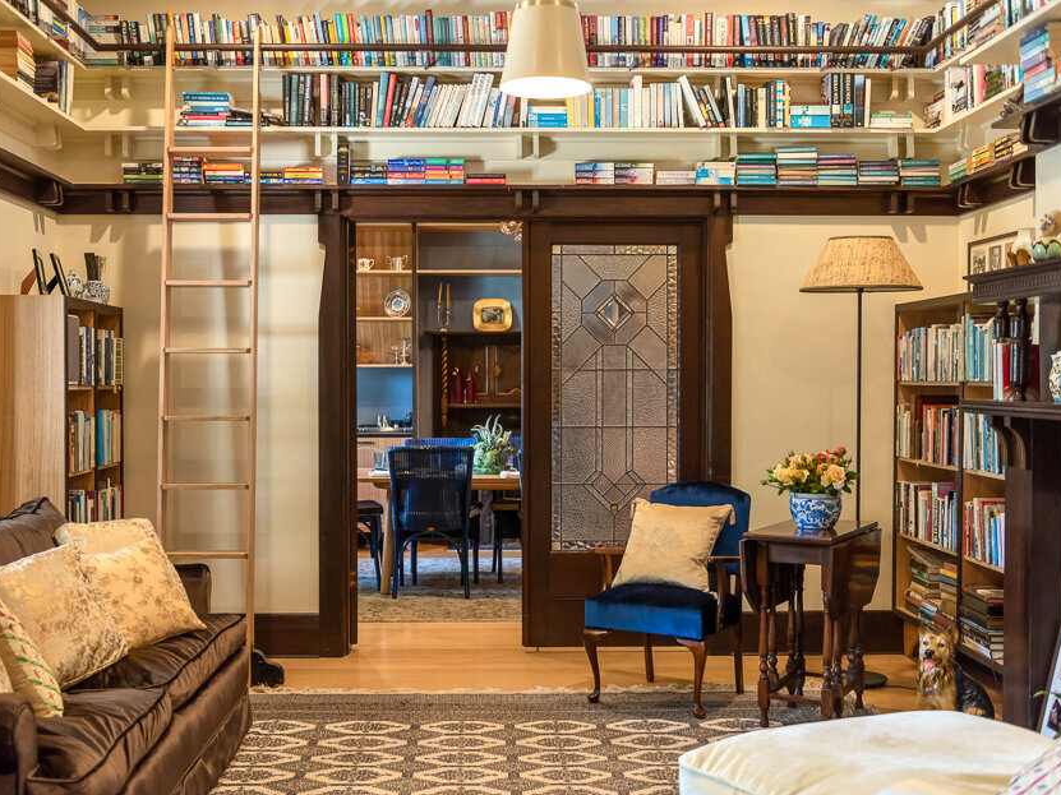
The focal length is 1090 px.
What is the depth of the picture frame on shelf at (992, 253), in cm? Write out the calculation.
Edges: (966, 247), (1017, 236)
Real size: about 24.7 cm
Size in the image = sqrt((1017 - 966)^2 + (247 - 236)^2) = 52 px
Distance = focal length * real size / size in the image = 1090 * 24.7 / 52 = 517.8 cm
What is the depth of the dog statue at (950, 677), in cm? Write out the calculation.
Edges: (953, 630), (953, 710)
Real size: about 31.5 cm
Size in the image = 710 - 630 = 80 px
Distance = focal length * real size / size in the image = 1090 * 31.5 / 80 = 429.2 cm
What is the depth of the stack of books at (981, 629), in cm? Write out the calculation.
Edges: (992, 587), (991, 660)
Real size: about 30.1 cm
Size in the image = sqrt((992 - 991)^2 + (660 - 587)^2) = 73 px
Distance = focal length * real size / size in the image = 1090 * 30.1 / 73 = 449.4 cm
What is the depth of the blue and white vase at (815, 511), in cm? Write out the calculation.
Edges: (790, 510), (841, 510)
Real size: about 20.8 cm
Size in the image = 841 - 790 = 51 px
Distance = focal length * real size / size in the image = 1090 * 20.8 / 51 = 444.5 cm
